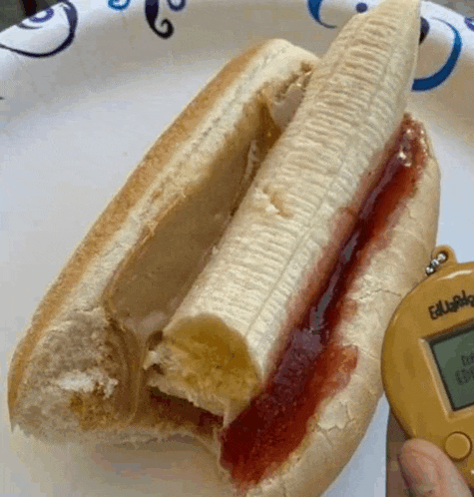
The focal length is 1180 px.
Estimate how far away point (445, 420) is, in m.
0.273
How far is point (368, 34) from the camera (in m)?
0.331
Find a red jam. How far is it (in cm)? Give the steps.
Pixel: (319, 322)
Opposite edges: (241, 487), (418, 125)
Span in pixels = √((418 − 241)² + (487 − 125)²) = 403 px
Real span ≈ 10.5 cm
Distance = focal length × real span / span in pixels = 1180 × 10.5 / 403 = 30.7 cm
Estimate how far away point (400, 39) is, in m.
0.330
